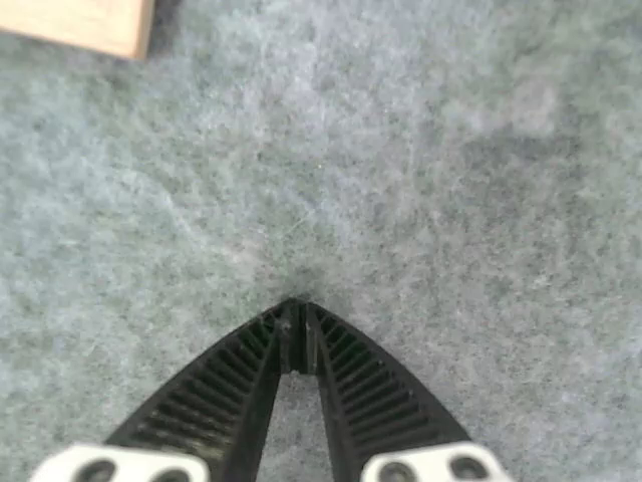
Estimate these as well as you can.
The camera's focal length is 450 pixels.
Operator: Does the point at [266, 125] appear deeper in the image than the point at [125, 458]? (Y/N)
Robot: Y
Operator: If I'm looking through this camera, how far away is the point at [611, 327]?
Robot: 13.0 cm
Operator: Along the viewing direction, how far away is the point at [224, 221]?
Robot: 11.1 cm
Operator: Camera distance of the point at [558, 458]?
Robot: 13.9 cm
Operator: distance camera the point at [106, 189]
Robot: 10.7 cm
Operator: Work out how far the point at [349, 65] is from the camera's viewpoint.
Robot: 10.6 cm
